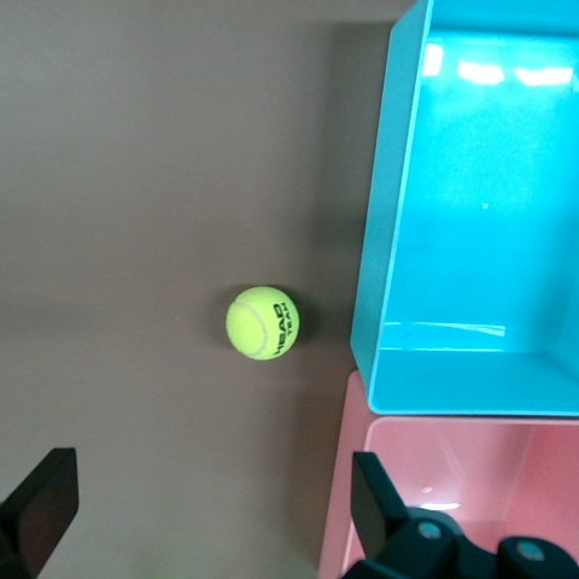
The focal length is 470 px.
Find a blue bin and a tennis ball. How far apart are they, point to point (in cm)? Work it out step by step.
Blue bin: pixel (493, 300), depth ≈ 46.6 cm
Tennis ball: pixel (263, 319), depth ≈ 40.1 cm
Gap in the image plane ≈ 23.4 cm
Depth gap = 46.6 - 40.1 = 6.5 cm
Total distance = √(gap in the image plane² + depth gap²) = √(23.4² + 6.5²) = 24.3 cm
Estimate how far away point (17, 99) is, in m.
0.382
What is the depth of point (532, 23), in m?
0.356
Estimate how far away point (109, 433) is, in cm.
49.7
